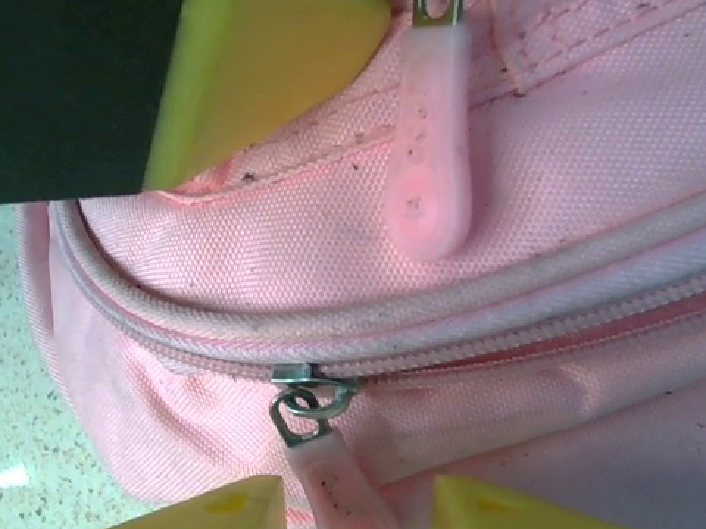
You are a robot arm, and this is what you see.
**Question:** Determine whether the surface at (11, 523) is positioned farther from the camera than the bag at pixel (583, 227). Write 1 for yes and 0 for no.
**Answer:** 1

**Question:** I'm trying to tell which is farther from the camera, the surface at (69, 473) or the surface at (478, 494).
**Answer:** The surface at (69, 473) is the more distant one.

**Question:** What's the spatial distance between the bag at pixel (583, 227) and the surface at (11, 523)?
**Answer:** That's roughly 32 cm.

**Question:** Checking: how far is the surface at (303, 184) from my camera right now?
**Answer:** I'd estimate 9 cm.

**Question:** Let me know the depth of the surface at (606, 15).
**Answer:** I'd say 8 cm.

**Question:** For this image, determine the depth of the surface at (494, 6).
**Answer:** Maybe 8 cm.

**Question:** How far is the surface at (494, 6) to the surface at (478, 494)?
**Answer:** Approximately 7 cm.

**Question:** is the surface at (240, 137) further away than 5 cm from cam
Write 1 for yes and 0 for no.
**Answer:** 1

